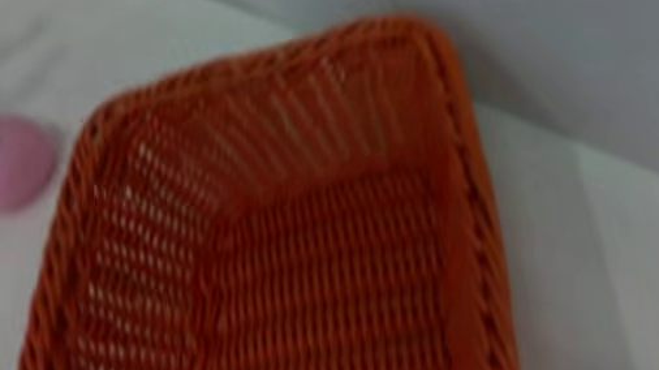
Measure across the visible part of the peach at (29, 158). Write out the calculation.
True size ≈ 5.7 cm
Endpoints: (29, 119), (29, 205)
Size in the image = 205 - 119 = 86 px
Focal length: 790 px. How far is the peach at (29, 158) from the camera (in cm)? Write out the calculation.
Distance = focal length × true size / size in the image = 790 × 5.7 / 86 = 52.4 cm
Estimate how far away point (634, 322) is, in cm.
36.5
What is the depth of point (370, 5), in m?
0.432
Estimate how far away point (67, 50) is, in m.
0.606
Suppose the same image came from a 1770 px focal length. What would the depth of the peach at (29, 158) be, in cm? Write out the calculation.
Distance = focal length × true size / size in the image = 1770 × 5.7 / 86 = 117.3 cm
